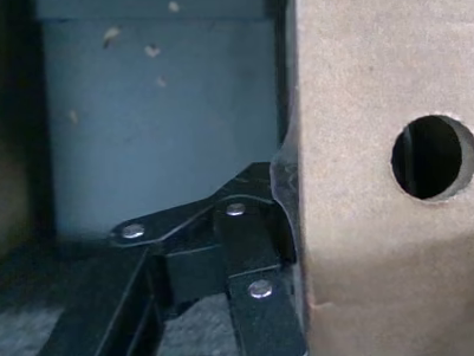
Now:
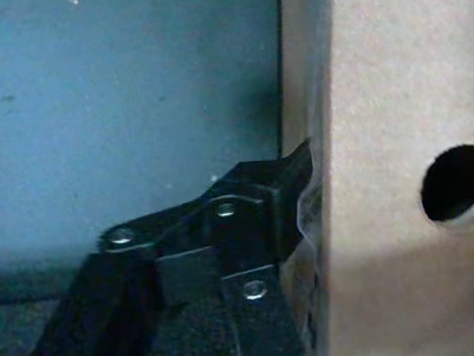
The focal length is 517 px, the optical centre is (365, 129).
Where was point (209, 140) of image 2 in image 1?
[240, 159]
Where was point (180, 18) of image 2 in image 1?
[221, 89]
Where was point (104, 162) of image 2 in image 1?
[180, 174]
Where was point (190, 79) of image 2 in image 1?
[228, 124]
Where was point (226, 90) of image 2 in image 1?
[249, 129]
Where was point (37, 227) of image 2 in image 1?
[143, 213]
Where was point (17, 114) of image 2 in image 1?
[133, 148]
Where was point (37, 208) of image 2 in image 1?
[143, 201]
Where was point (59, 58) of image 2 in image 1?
[155, 115]
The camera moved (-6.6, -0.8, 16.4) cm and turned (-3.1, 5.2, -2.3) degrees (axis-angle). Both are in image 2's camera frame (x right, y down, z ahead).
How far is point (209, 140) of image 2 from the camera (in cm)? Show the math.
In image 1: (240, 159)
Lens distortion: small
Corrected for the turn = (240, 159) rotated by (3.1, -5.2, 2.3) degrees = (189, 125)
Parallax in x = 189 - 209 = -20 px
Pixels from centre = 189 - 365 = -176 px
Depth = (focal length * move right - pixels from centre * move ahead) / parallax = (517 * (-6.6) - (-176) * 16.4) / (-20) = (-3412.2 - (-2886.4)) / (-20) = -525.8 / (-20) = 26.3 cm
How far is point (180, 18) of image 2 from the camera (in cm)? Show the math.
In image 1: (221, 89)
Lens distortion: small
Corrected for the turn = (221, 89) rotated by (3.1, -5.2, 2.3) degrees = (170, 52)
Parallax in y = 52 - 18 = 34 px
Pixels from centre = 52 - 129 = -77 px
Depth = (focal length * move down - pixels from centre * move ahead) / parallax = (517 * (-0.8) - (-77) * 16.4) / 34 = (-413.6 - (-1262.8)) / 34 = 849.2 / 34 = 25.0 cm
